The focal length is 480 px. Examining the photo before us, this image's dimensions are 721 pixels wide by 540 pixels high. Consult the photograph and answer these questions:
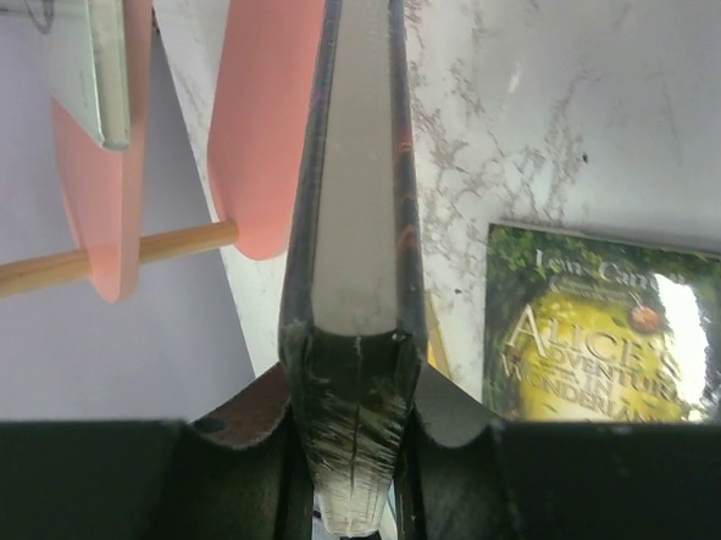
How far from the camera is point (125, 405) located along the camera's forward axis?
66.2 centimetres

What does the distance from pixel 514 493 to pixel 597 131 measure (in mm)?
283

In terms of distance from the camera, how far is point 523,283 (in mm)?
319

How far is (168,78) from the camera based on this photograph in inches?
29.32

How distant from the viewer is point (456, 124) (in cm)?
34.4

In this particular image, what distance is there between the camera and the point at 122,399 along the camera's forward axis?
662 mm

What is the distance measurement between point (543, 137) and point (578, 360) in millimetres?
143

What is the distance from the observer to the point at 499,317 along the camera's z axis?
340 mm

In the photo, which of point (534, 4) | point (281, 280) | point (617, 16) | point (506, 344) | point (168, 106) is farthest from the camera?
point (168, 106)

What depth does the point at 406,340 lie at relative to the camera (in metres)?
0.062

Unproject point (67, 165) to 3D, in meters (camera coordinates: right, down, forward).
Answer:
(-0.275, -0.099, 0.443)

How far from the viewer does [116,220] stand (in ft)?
1.185

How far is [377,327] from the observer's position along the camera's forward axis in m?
0.063

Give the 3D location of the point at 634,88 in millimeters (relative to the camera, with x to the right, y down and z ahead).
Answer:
(148, -98, 254)

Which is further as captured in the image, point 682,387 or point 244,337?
point 244,337

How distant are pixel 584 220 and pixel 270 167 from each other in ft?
1.029

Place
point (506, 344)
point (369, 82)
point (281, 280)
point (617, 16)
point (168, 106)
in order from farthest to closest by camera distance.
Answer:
point (168, 106)
point (281, 280)
point (506, 344)
point (617, 16)
point (369, 82)

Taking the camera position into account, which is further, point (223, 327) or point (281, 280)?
point (223, 327)

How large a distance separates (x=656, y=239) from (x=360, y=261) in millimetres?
257

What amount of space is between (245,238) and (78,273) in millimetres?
178

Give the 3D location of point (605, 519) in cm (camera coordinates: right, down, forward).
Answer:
(1.6, 1.6, 3.1)

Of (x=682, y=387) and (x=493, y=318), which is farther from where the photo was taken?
(x=493, y=318)
